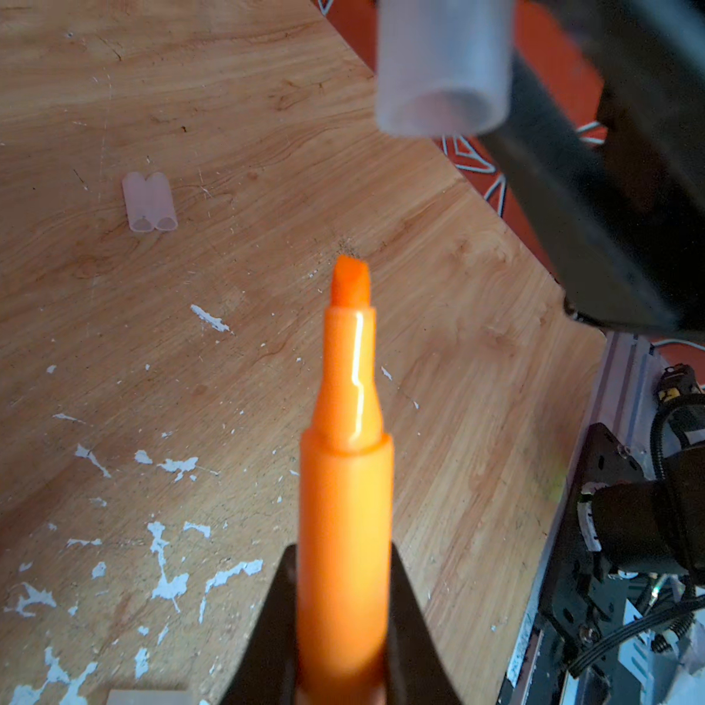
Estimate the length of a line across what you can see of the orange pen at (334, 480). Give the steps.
True size ≈ 1.5 cm
Opposite edges: (300, 479), (392, 482)
Size in pixels = sqrt((392 - 300)^2 + (482 - 479)^2) = 92 px
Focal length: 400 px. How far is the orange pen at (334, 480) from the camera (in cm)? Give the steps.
Distance = focal length * true size / size in pixels = 400 * 1.5 / 92 = 6.5 cm
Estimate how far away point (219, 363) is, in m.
0.258
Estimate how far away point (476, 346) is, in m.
0.377
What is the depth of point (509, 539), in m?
0.305
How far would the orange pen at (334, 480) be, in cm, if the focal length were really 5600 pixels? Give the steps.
Distance = focal length * true size / size in pixels = 5600 * 1.5 / 92 = 91.3 cm
